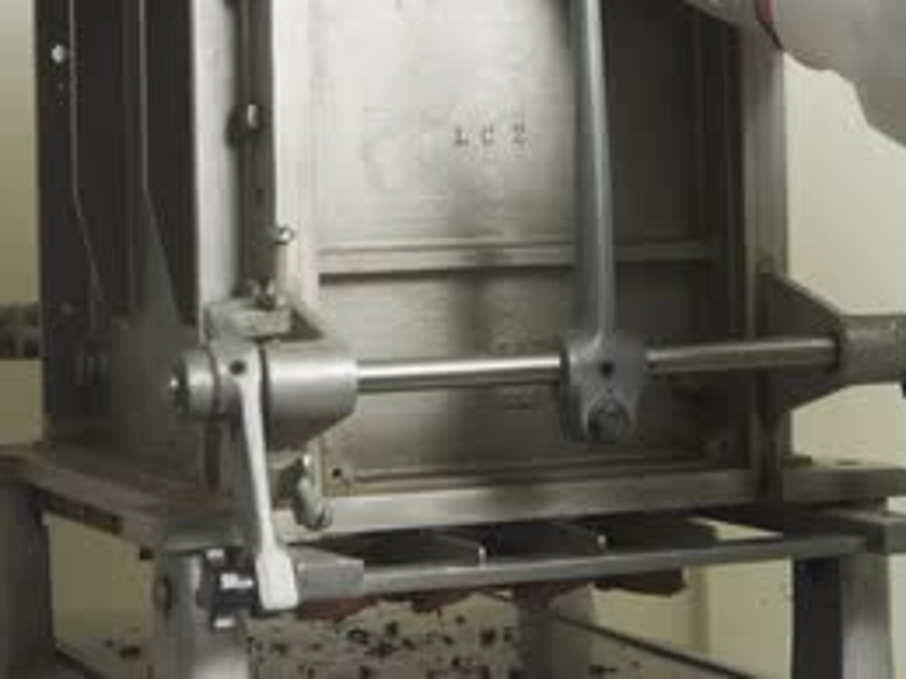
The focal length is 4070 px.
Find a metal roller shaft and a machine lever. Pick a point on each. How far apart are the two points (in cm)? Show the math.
Metal roller shaft: at (554, 365), depth ≈ 231.4 cm
Machine lever: at (596, 267), depth ≈ 234.1 cm
Difference across the image ≈ 5.9 cm
Depth difference = 234.1 − 231.4 = 2.7 cm
Total distance = √(difference across the image² + depth difference²) = √(5.9² + 2.7²) = 6.5 cm
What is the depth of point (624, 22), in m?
2.489
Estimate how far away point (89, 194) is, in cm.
265.4
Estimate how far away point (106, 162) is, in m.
2.641
